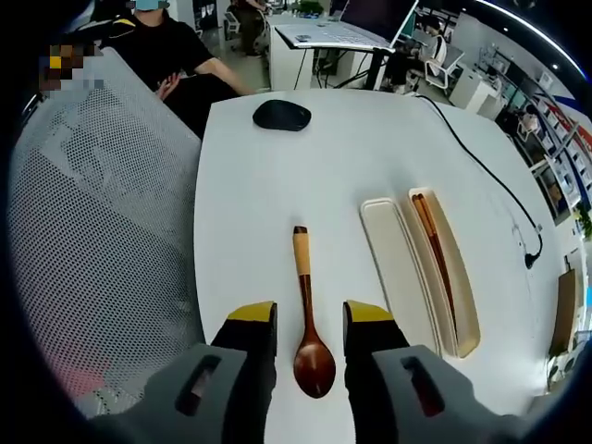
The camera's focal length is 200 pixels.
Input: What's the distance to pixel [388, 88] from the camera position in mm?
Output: Roughly 1744 mm.
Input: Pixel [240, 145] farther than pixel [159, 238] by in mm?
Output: 91 mm farther.
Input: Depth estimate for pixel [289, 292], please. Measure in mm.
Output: Its depth is about 191 mm.
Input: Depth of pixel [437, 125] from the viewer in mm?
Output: 375 mm, roughly.
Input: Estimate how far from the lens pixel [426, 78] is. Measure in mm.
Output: It's roughly 1358 mm from the lens.
